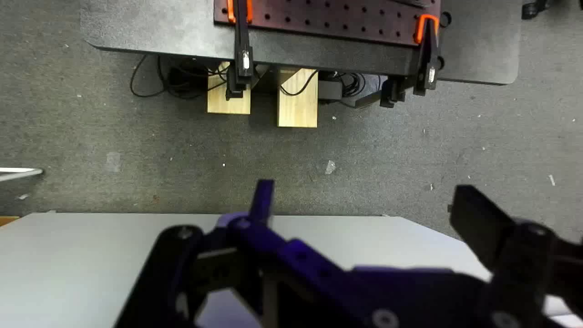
the point at (503,261) or the point at (476,201) farther away = point at (476,201)
spatial distance the point at (481,302) to the point at (476,201) (millimetres) = 72
the point at (319,271) z distance from camera (millimetres) = 86
